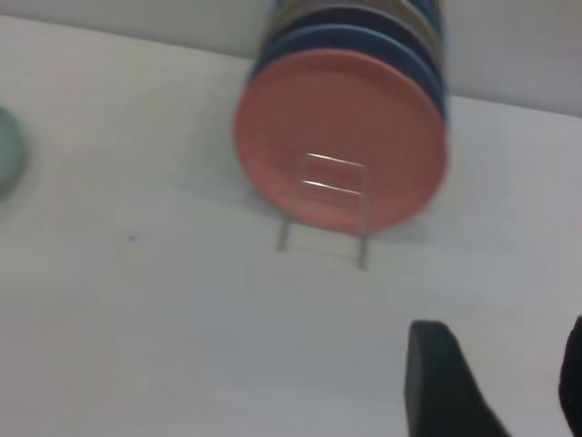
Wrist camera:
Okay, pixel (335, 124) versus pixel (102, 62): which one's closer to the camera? pixel (335, 124)
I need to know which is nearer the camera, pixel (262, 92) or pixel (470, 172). pixel (262, 92)
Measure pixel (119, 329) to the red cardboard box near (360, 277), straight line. I can't find the red cardboard box in this picture.
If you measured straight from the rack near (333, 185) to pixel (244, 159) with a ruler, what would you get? 9.4 cm
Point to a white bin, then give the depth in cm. I can't see the white bin here.
